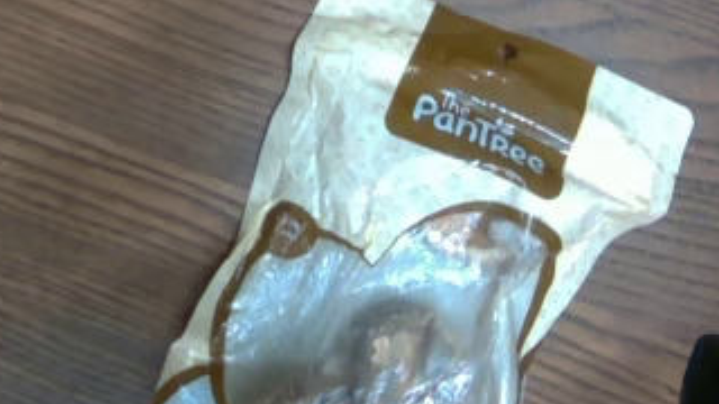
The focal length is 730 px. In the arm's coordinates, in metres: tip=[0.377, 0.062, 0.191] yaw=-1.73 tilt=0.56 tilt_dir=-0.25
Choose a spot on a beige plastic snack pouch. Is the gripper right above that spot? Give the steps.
Beige plastic snack pouch: at (466, 155)
Where the gripper would land: (262, 254)
Error right in the image ≈ 0.073 m
Error up in the image ≈ 0.038 m
Image right, in the arm's axes = (cos(yaw), sin(yaw)) = (cos(-1.73), sin(-1.73)) = (-0.159, -0.987)
Image up, in the arm's axes = (-sin(yaw), cos(yaw)) = (0.987, -0.159)
Move = error right × image right + error up × image up = 0.073 × (-0.159, -0.987) + 0.038 × (0.987, -0.159) = (0.026, -0.078) m
New position = tip + move = (0.377, 0.062) + (0.026, -0.078) = (0.403, -0.016) m
Distance to move = √(0.026² + (-0.078)²) = 0.082 m
Lined up (within 0.02 m)? 0.082 ≥ 0.02, so no
